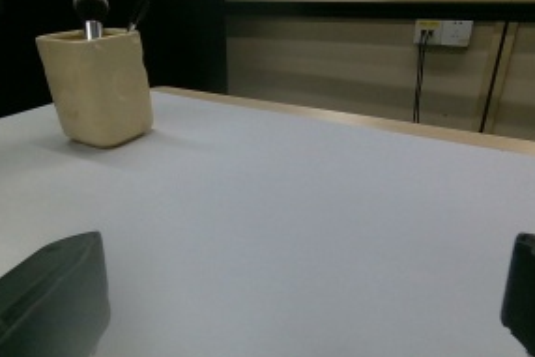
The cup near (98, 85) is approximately 9.4 cm in width.
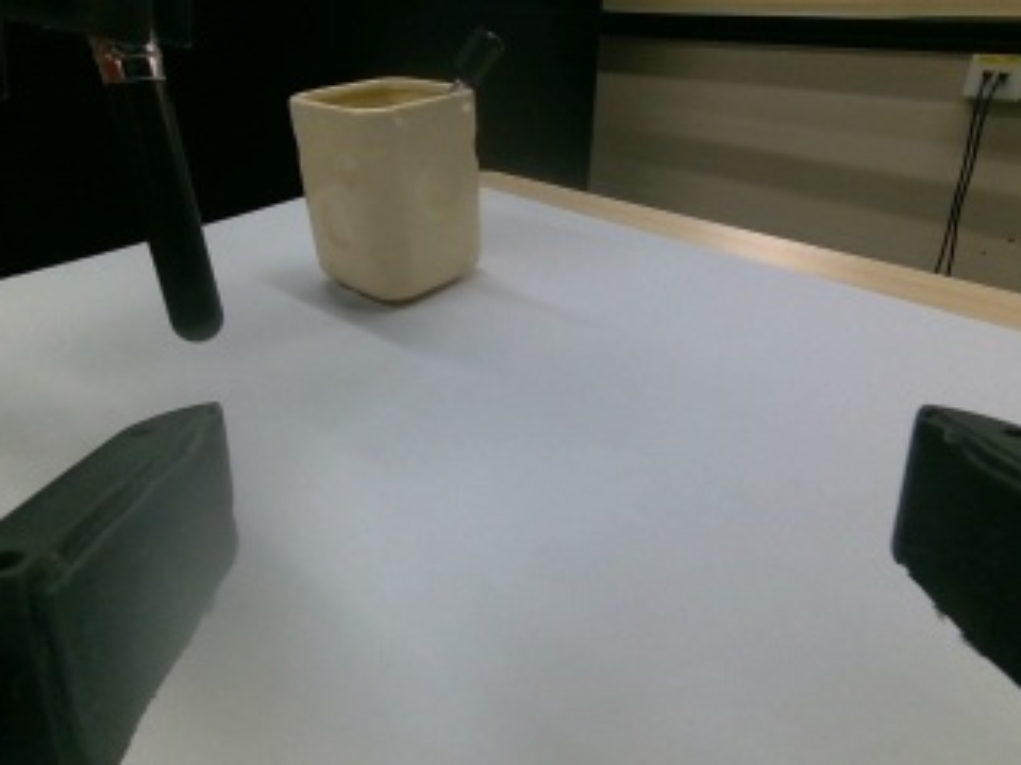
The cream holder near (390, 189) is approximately 9.4 cm in width.
